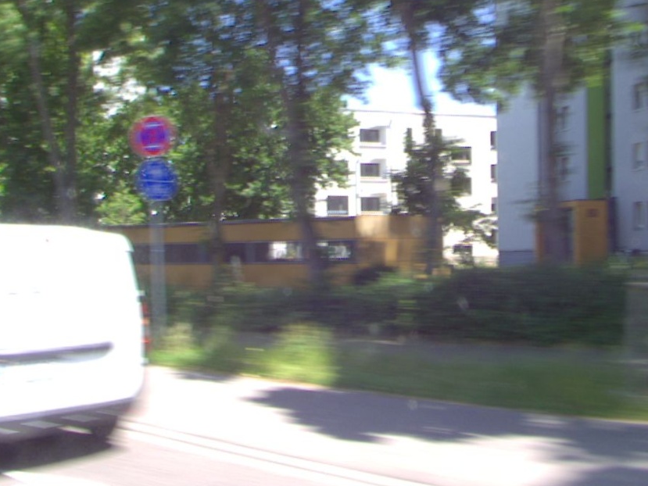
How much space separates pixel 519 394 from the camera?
7.39m

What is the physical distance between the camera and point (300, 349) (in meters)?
9.85

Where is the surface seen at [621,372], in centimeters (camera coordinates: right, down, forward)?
(301, 125, 762)

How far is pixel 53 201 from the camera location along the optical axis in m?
21.1

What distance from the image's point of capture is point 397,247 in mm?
19343

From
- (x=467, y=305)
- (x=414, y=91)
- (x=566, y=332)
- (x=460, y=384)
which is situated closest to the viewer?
(x=460, y=384)

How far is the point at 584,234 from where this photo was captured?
35.7 meters

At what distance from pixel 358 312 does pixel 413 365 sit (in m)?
4.40

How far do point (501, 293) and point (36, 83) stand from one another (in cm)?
1285

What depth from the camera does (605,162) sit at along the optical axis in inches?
1561

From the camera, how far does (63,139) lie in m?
21.9

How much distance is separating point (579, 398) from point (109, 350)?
424 cm

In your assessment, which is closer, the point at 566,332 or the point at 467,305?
the point at 566,332

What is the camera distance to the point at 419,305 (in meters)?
12.4

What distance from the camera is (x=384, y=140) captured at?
2648 inches

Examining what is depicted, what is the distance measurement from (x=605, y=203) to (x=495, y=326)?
26.8m

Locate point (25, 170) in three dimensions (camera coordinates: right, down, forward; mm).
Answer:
(-7582, -1763, 19860)

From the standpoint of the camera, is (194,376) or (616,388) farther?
(194,376)

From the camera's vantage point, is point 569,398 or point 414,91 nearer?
point 569,398

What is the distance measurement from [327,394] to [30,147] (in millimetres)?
15077

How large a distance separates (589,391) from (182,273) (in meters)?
15.0

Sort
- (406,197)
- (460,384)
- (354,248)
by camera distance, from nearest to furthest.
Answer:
(460,384) < (354,248) < (406,197)

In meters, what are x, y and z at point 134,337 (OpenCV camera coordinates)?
(-1.52, 0.74, 6.26)
